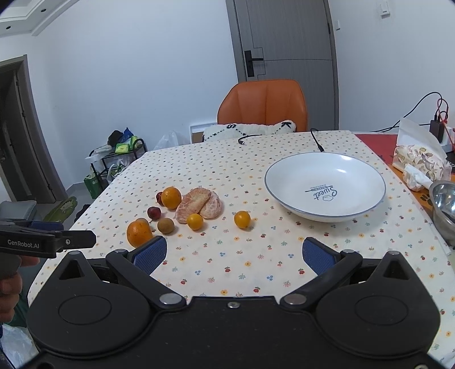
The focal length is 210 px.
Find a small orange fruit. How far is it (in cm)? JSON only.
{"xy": [171, 196], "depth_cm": 36.8}
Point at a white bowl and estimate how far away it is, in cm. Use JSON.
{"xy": [330, 187], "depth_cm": 35.7}
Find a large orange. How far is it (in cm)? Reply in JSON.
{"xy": [139, 233], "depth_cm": 28.3}
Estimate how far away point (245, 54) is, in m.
1.52
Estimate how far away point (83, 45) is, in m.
1.43
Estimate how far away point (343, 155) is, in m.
0.39
